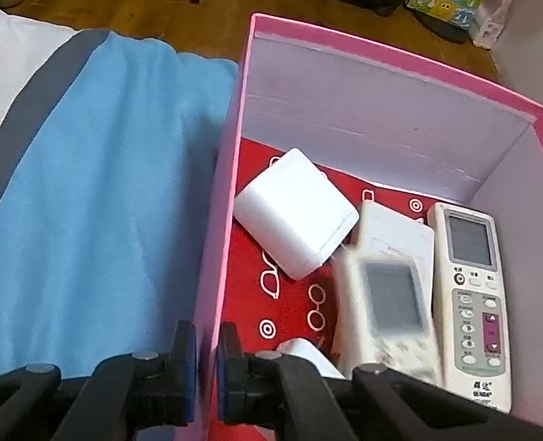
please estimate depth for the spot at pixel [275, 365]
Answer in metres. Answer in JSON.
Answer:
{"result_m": 0.100}
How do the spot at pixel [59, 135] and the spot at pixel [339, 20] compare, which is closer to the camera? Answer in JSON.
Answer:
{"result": "spot at pixel [59, 135]"}
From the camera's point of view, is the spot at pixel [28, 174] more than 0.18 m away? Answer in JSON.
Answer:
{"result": true}
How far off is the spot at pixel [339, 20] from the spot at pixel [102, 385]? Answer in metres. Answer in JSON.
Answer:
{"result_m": 1.434}
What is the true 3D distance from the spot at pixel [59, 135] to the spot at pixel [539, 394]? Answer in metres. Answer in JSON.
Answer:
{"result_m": 0.337}
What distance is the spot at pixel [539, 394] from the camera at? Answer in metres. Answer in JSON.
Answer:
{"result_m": 0.239}
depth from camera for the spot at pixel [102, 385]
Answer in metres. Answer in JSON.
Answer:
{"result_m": 0.081}
